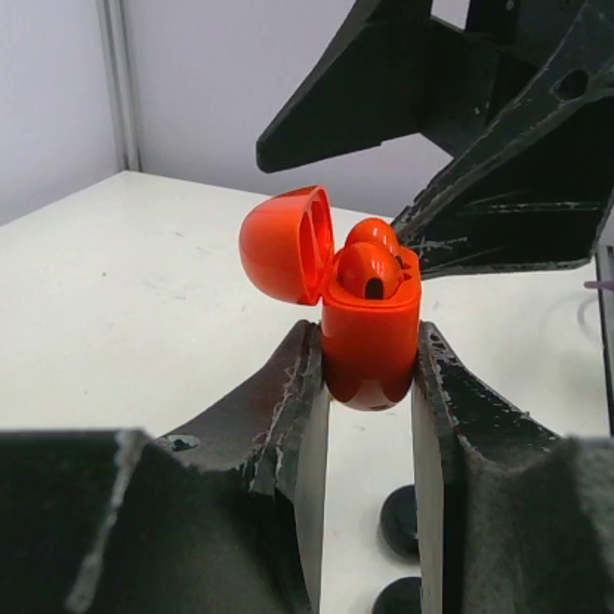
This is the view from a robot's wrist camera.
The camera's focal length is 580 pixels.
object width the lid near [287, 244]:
2.1 cm.
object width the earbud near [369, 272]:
1.3 cm.
